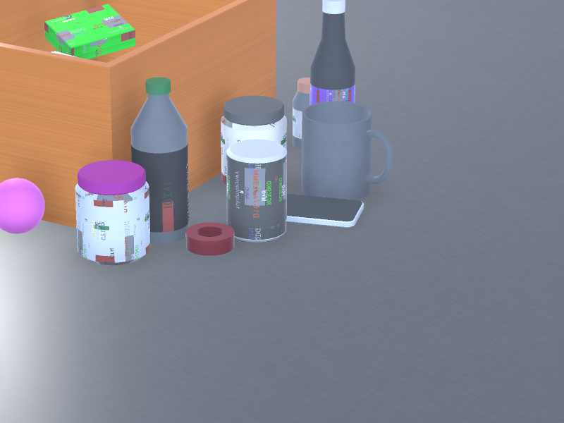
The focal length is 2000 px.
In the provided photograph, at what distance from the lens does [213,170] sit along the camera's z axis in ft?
8.703

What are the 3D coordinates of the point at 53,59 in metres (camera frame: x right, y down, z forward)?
(-0.276, -0.184, 2.421)

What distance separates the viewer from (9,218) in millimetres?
2439

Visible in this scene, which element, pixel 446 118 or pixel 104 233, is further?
pixel 446 118

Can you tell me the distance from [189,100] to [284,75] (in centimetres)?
50.3

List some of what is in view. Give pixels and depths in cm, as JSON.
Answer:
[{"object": "ball", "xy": [20, 206], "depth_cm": 243.6}, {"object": "box", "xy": [90, 32], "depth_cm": 268.7}]

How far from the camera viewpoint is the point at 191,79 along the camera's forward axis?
255.6 cm

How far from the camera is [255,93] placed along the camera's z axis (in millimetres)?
2713

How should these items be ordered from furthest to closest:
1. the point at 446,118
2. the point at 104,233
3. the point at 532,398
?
1. the point at 446,118
2. the point at 104,233
3. the point at 532,398

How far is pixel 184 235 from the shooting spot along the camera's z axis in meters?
2.463

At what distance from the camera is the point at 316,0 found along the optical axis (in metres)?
3.415

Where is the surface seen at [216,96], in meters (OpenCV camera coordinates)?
(-0.086, -0.150, 2.620)

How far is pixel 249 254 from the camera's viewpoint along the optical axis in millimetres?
2421

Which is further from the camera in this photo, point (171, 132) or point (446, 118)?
point (446, 118)

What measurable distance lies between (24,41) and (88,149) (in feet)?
1.100

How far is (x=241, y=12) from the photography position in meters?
2.636

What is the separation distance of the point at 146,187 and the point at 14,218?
177mm

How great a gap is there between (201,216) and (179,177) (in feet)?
0.376
